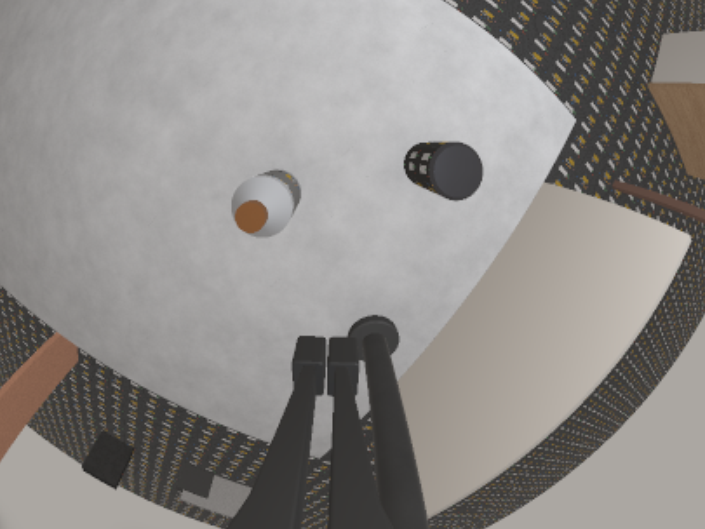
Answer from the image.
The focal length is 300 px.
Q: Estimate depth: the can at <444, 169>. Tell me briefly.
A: 30.3 cm or so.
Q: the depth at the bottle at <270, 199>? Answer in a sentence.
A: I'd estimate 29.0 cm.
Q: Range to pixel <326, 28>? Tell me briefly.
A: 33.2 cm, roughly.
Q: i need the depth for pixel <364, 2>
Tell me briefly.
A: Approximately 31.8 cm.
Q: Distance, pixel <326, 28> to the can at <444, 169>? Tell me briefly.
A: Looks like 26.6 cm.
